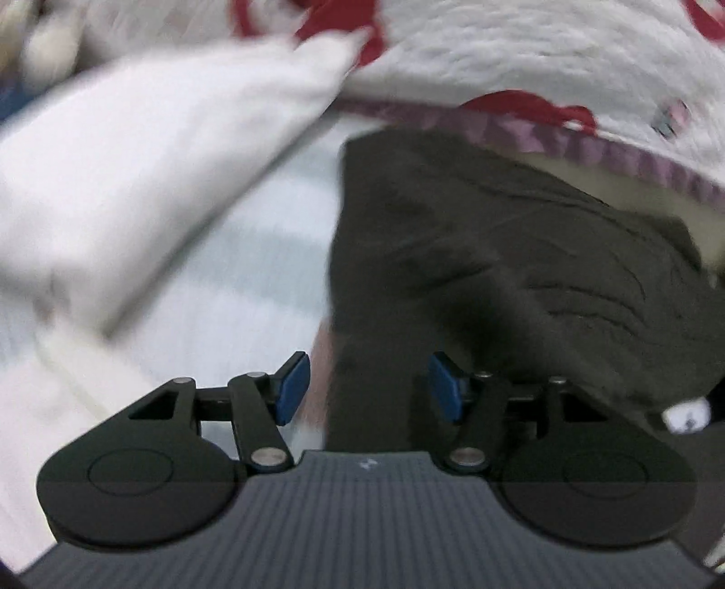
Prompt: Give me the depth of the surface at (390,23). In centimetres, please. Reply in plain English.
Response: The surface at (390,23) has a depth from the camera of 32.5 cm.

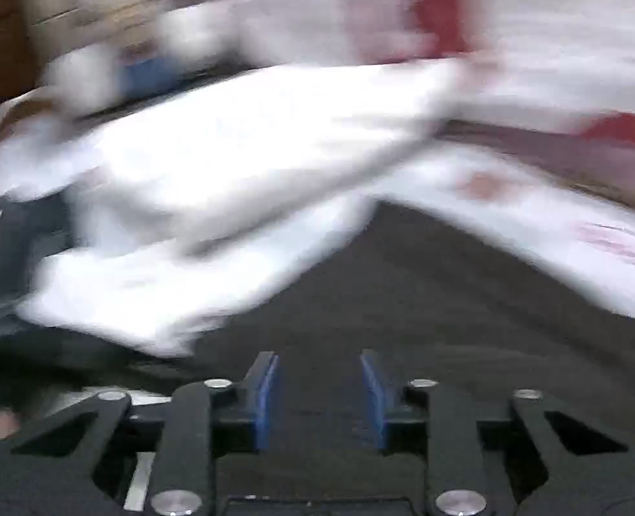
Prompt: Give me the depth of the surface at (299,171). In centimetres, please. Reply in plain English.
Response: The surface at (299,171) has a depth from the camera of 49.9 cm.

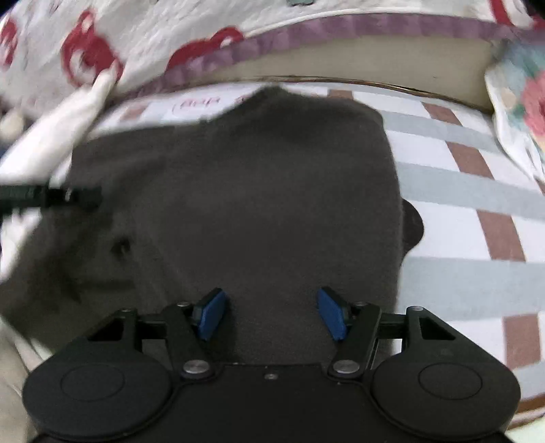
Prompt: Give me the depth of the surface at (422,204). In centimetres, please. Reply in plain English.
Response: The surface at (422,204) has a depth from the camera of 21.5 cm.

